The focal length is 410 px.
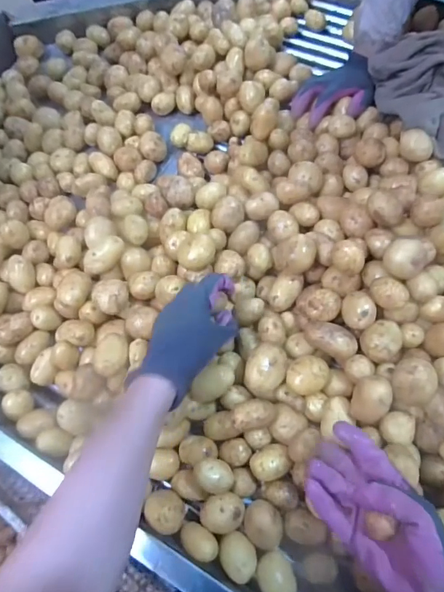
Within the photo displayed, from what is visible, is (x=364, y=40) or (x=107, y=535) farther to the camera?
(x=364, y=40)

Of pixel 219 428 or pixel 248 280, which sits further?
pixel 248 280

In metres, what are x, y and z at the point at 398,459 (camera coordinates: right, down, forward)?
(0.176, 0.163, 0.401)

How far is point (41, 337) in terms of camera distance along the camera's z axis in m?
0.568

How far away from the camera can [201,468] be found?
44.5cm

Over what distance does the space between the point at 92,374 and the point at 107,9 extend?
0.726 metres

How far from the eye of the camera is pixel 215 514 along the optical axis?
0.440 metres

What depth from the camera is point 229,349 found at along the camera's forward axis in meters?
0.528

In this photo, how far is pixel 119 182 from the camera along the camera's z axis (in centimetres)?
65.8

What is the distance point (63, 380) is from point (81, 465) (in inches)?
8.86

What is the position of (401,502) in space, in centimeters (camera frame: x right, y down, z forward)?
(14.8, 17.0, 33.2)

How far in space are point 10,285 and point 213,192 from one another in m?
0.326

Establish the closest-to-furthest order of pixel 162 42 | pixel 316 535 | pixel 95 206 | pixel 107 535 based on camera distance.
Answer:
pixel 107 535, pixel 316 535, pixel 95 206, pixel 162 42

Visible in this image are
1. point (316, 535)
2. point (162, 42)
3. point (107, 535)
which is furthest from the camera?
point (162, 42)

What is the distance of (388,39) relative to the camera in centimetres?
62.9

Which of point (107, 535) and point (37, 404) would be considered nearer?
point (107, 535)

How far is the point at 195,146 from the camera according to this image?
667 mm

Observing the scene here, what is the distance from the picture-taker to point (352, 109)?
636 millimetres

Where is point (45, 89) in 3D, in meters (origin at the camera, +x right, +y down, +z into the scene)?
(-0.332, -0.390, 0.782)

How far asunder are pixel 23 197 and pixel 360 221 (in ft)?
1.770

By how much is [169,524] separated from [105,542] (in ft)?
0.472

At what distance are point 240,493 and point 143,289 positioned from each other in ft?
0.887

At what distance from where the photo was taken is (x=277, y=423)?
479 millimetres
